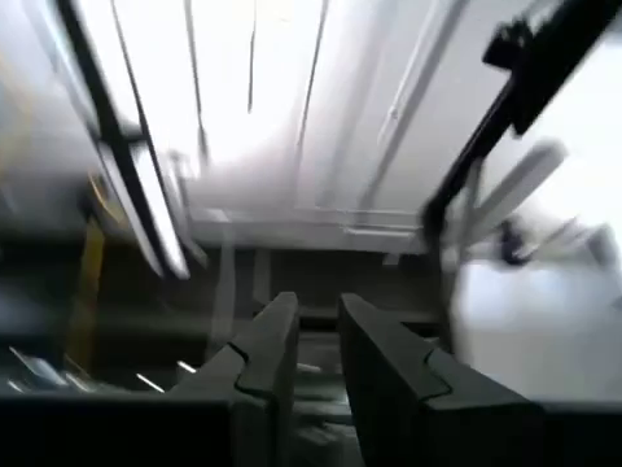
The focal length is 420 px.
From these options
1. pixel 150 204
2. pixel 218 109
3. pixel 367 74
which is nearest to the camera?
pixel 150 204

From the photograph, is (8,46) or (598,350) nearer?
(8,46)

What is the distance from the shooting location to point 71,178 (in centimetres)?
294.7

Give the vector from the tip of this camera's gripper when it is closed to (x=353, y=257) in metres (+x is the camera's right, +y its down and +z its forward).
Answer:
(0.360, 0.191, 3.617)

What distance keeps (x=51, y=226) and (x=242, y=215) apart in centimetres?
165.0

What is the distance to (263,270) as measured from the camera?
361.2 centimetres

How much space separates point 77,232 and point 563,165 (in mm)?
3606

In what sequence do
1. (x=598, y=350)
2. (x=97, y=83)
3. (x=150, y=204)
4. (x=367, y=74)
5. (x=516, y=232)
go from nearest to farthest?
(x=97, y=83), (x=150, y=204), (x=367, y=74), (x=598, y=350), (x=516, y=232)

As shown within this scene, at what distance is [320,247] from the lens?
3.740 meters

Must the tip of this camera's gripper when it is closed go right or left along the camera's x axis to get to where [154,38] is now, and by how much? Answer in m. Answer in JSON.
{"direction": "left", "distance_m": 0.746}

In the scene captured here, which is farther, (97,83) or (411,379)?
(97,83)

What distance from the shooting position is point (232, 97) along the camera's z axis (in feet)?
7.691

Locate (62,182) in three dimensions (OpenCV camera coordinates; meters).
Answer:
(-1.844, -0.381, 2.966)

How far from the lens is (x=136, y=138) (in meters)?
1.527

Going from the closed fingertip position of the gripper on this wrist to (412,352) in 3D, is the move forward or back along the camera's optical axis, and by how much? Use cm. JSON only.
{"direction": "back", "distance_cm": 3.6}

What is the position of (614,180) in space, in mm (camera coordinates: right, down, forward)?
(1726, -299, 2520)

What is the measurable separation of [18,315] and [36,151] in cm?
136.7

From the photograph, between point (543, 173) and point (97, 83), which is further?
point (543, 173)

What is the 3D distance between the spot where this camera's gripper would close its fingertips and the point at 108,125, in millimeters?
1549

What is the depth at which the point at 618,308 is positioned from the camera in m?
2.789

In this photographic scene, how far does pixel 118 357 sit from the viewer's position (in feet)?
10.233

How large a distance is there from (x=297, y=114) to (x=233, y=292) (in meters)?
1.675

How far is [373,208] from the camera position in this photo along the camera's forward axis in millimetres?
3460

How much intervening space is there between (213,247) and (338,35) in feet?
7.160

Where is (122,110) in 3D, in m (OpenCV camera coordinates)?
(-0.647, -0.420, 1.389)

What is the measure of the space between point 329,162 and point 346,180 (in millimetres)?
262

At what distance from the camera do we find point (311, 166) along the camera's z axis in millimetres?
2950
